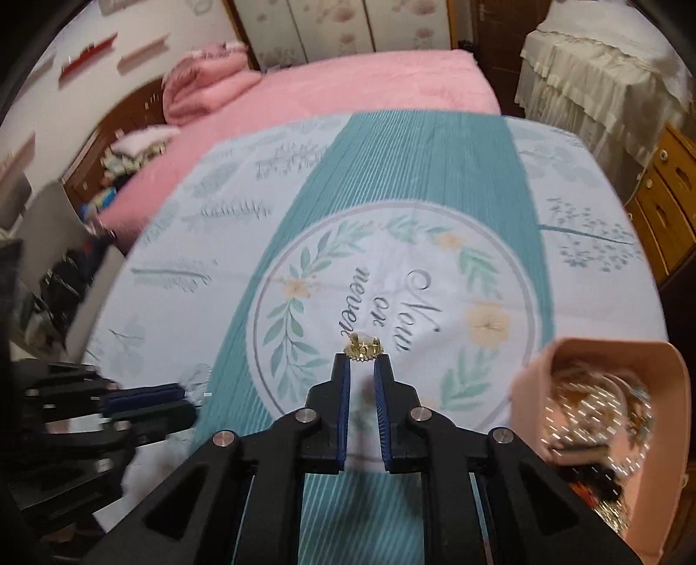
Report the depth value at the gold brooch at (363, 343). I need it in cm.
16.1
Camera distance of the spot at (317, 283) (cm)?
19.7
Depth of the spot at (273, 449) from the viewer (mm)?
63
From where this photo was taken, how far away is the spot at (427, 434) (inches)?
2.8
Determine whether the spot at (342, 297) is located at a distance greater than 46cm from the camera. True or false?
false
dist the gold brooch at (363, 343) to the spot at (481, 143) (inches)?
10.8
